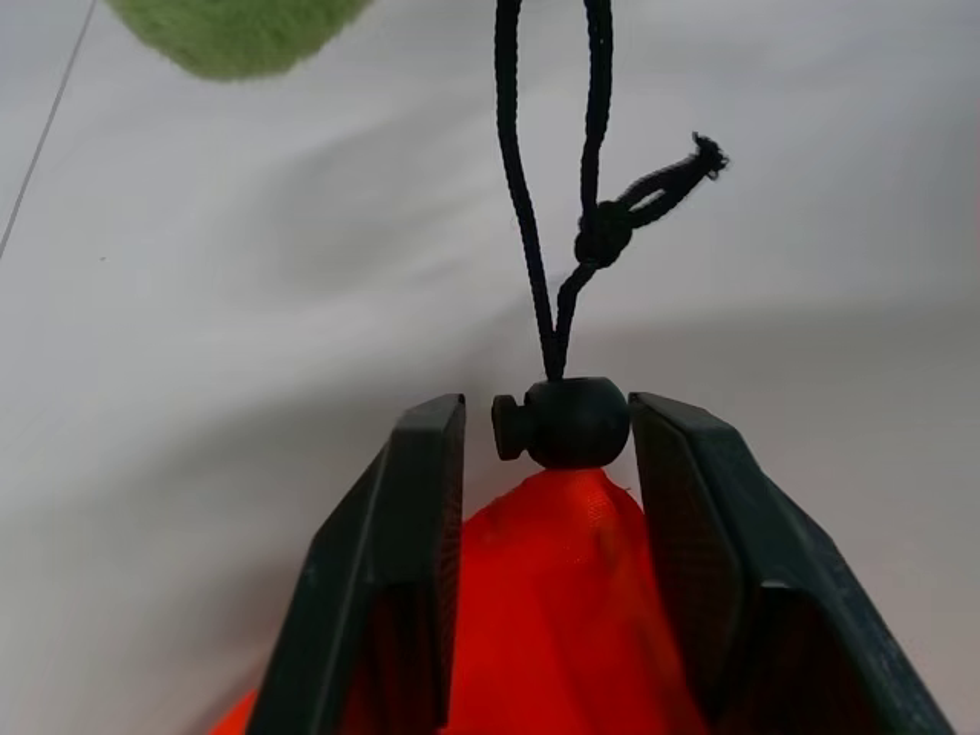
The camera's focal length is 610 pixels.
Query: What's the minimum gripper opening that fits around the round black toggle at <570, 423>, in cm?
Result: 1.5 centimeters.
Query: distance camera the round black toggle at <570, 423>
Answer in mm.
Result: 103 millimeters.
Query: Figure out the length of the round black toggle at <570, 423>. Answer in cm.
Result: 2.3 centimeters.
